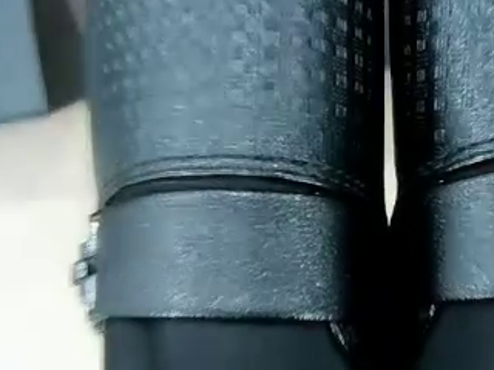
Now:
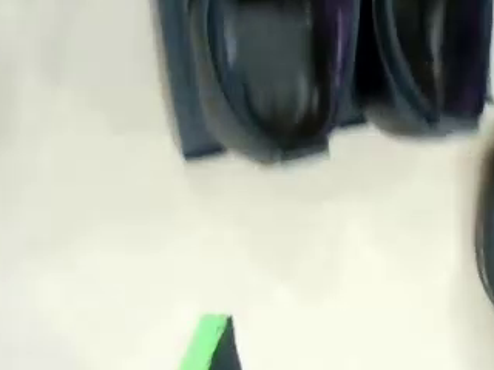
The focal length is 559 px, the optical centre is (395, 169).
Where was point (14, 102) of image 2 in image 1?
hidden
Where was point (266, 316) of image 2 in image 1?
hidden
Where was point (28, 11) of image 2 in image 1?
out of view
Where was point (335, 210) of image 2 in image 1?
out of view
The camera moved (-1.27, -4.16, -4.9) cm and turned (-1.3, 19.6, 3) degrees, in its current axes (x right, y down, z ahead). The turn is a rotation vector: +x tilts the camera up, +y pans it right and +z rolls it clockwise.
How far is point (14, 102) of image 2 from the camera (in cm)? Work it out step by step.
In image 1: hidden, so can't triangulate
Depth by eye: about 32.1 cm
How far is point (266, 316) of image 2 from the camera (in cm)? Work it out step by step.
In image 1: hidden, so can't triangulate
Depth by eye: about 39.4 cm
